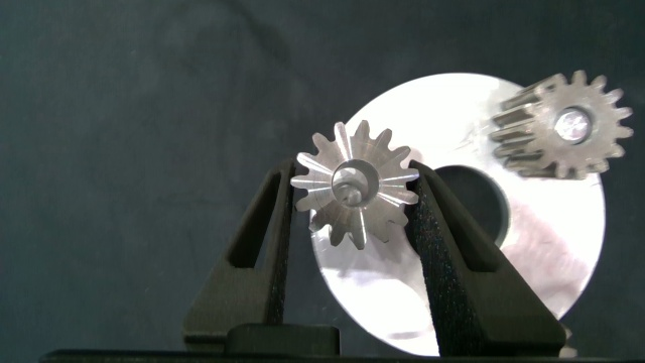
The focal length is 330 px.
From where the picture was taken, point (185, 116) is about 7 inches away.
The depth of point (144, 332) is 7 inches.
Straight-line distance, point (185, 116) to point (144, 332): 5 inches.
